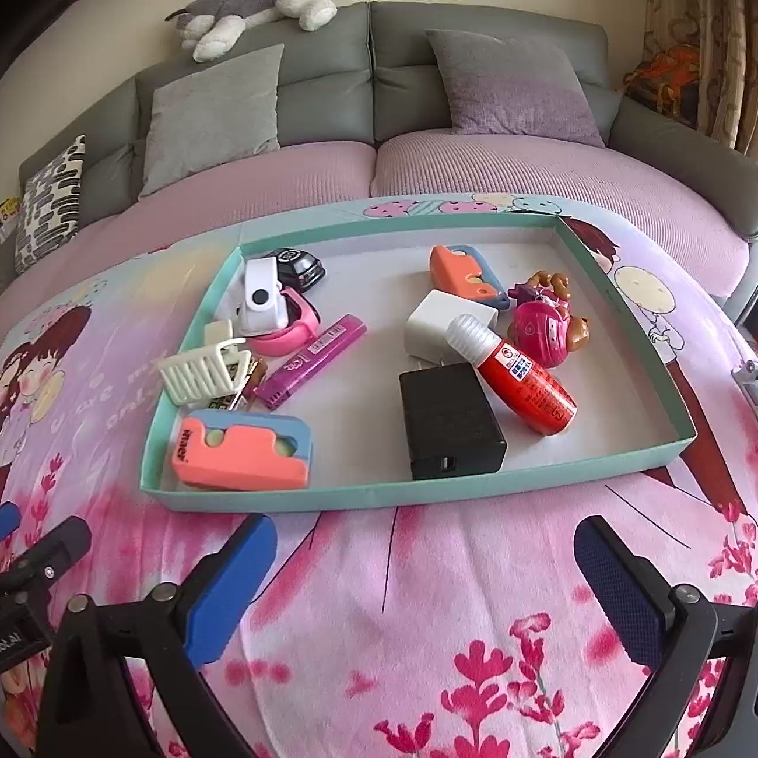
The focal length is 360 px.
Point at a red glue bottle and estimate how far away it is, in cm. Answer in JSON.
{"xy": [524, 385], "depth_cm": 16.6}
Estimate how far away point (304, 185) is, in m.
0.460
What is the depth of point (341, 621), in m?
0.132
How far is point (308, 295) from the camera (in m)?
0.256
